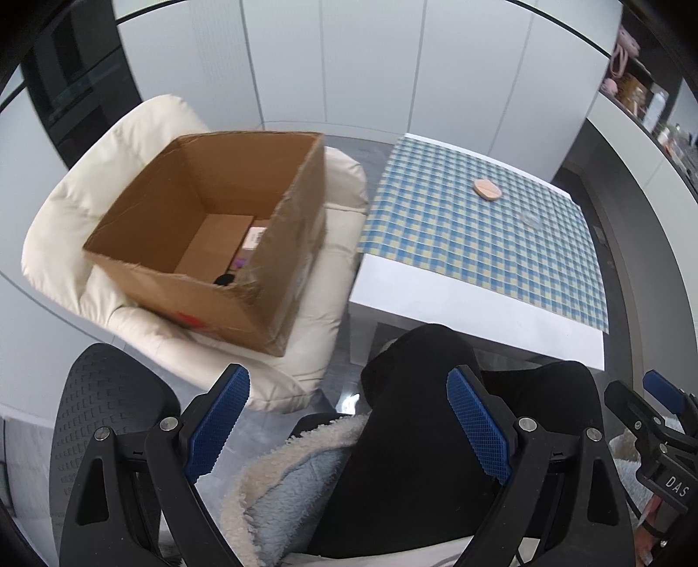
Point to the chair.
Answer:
(66, 227)

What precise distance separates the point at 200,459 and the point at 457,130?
1.55 meters

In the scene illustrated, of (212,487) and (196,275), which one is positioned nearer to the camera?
(196,275)

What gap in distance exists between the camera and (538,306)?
409 mm

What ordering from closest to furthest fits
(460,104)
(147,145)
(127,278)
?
(127,278)
(147,145)
(460,104)

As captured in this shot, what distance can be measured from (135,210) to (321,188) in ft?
1.06

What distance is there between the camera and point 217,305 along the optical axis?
256 millimetres

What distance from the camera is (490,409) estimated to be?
0.243 feet

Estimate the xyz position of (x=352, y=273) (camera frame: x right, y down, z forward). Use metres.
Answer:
(0.011, -0.043, 0.515)

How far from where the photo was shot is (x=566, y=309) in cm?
40.5

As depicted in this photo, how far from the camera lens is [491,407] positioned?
2.96 inches

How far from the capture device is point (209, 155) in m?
0.40

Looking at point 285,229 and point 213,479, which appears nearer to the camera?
point 285,229

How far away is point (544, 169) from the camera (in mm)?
1109

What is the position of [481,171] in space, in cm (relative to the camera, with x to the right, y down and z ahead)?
(34.5, -32.0, 57.6)

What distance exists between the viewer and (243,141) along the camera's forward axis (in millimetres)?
370

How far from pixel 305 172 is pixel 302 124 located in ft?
4.56

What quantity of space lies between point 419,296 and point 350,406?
49.5cm
